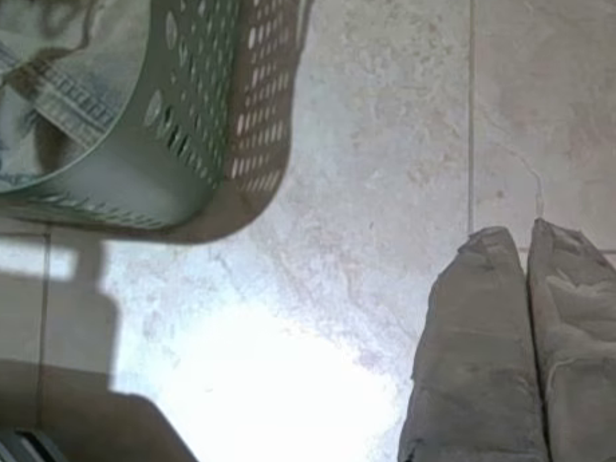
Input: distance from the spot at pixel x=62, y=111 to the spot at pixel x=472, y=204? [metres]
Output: 0.297
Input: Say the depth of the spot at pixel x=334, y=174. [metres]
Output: 0.674
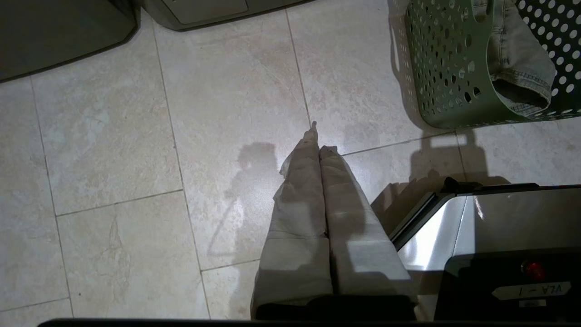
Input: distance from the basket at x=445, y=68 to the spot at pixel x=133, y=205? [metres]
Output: 0.704
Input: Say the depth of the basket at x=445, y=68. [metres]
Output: 0.483
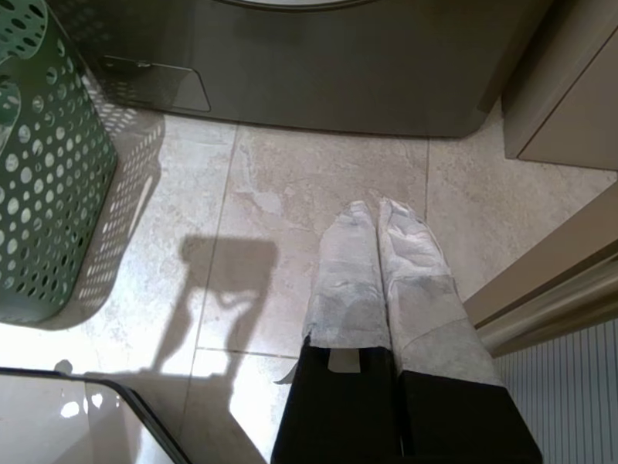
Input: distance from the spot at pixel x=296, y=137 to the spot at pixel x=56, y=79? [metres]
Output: 0.358
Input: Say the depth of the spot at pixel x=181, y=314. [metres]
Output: 0.725
